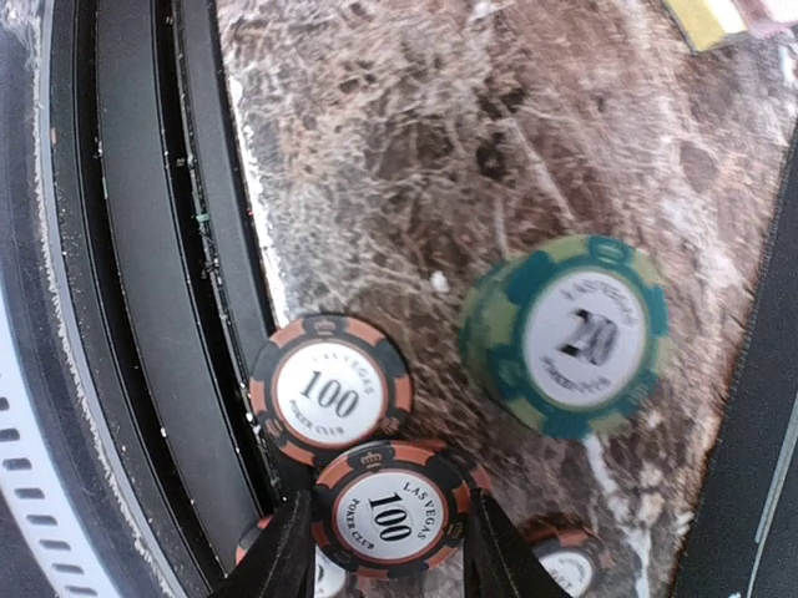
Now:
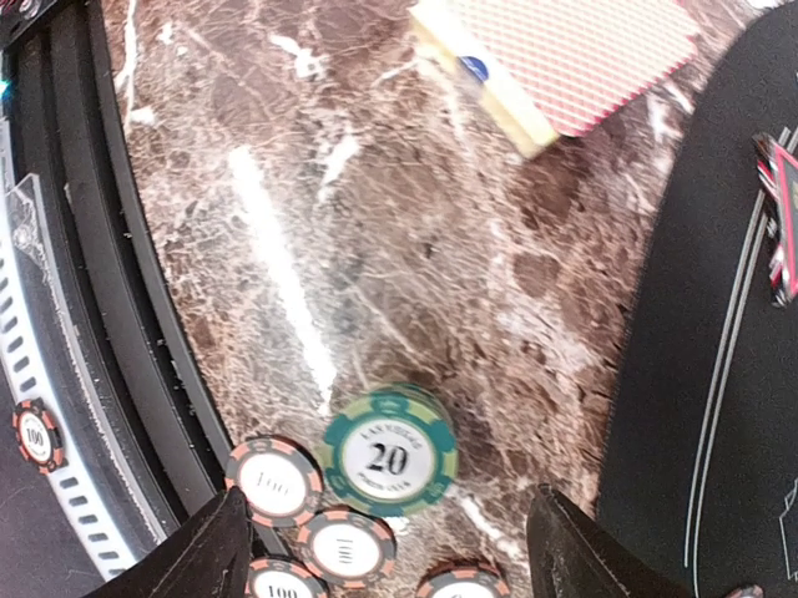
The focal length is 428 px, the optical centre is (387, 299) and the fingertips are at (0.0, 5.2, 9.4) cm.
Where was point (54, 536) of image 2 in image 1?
out of view
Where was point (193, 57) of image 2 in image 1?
out of view
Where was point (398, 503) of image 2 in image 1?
[585, 413]
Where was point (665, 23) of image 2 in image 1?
out of view
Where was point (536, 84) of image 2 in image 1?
out of view
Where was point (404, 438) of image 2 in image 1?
[617, 306]
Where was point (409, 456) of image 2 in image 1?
[618, 336]
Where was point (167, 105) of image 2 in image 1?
out of view
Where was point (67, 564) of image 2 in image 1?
out of view
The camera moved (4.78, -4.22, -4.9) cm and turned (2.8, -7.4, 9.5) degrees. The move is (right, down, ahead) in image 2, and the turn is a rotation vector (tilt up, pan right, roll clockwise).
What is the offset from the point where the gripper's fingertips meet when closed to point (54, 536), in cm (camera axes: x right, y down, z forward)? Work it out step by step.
In image 1: out of view, so can't triangulate
Estimated depth ≈ 16.6 cm
Right of the camera ≈ -19.1 cm
Down from the camera ≈ 13.5 cm
From the fingertips = (right, down, depth) − fingertips = (-19.1, 13.5, 16.6) − (0.0, 5.2, 9.4) = (-19.1, 8.3, 7.2) cm
Between the fingers? no
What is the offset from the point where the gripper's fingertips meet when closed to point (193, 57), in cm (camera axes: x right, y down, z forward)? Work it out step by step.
In image 1: out of view, so can't triangulate
Estimated depth ≈ 14.8 cm
Right of the camera ≈ -8.2 cm
Down from the camera ≈ -10.2 cm
From the fingertips = (right, down, depth) − fingertips = (-8.2, -10.2, 14.8) − (0.0, 5.2, 9.4) = (-8.2, -15.4, 5.4) cm
Between the fingers? no
